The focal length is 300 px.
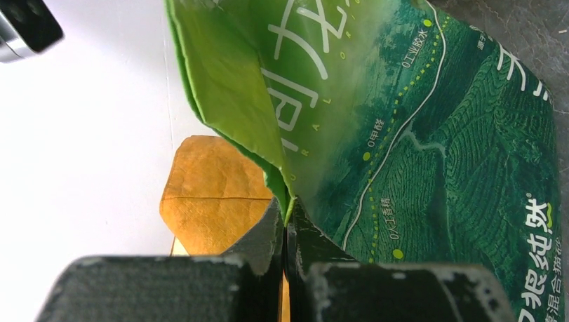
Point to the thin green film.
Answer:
[424,149]

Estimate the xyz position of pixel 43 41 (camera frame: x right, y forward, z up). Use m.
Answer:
(-0.146, 0.185, 0.073)

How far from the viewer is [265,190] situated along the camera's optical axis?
1.056ft

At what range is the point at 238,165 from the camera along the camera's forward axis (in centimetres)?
34.3

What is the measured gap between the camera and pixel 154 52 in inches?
21.84

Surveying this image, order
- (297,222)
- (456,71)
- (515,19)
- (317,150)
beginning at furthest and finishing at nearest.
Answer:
(515,19) → (456,71) → (317,150) → (297,222)

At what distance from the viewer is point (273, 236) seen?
0.307 feet

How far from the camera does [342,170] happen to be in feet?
0.533

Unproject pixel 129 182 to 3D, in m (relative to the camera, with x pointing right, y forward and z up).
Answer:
(-0.258, 0.508, -0.036)

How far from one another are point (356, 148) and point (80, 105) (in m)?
0.511

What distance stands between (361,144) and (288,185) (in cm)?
6.0

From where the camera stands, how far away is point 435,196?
17.9cm

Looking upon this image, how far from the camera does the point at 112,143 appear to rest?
1.669 ft

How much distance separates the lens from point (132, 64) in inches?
21.20

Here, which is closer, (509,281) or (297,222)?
(297,222)

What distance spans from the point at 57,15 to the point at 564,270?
728 millimetres

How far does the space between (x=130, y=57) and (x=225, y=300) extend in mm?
606

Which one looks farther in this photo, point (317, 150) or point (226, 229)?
point (226, 229)
